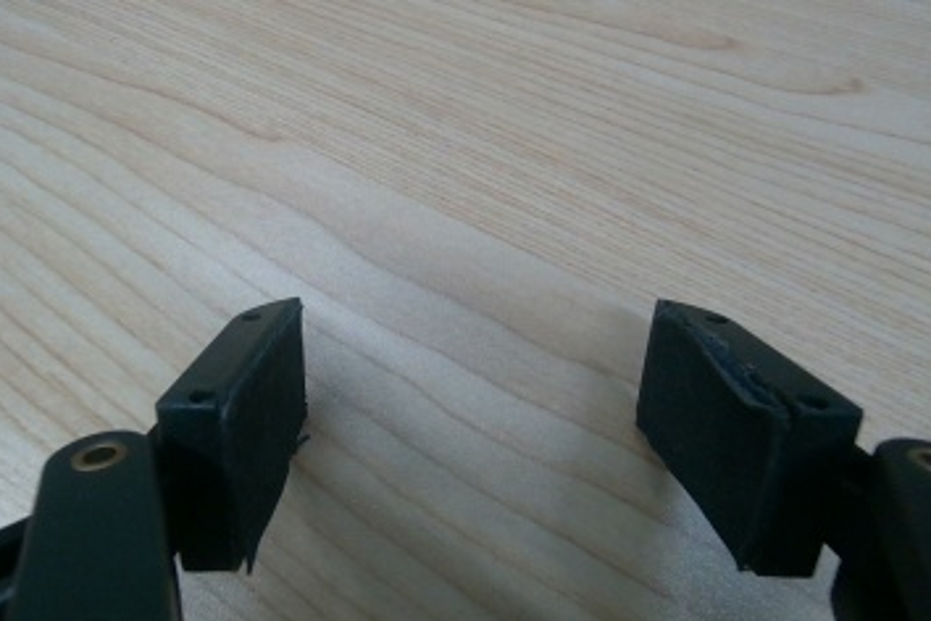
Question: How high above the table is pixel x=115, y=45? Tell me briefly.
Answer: Its height is 0 millimetres.

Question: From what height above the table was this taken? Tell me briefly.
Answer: The camera is at 102 millimetres.

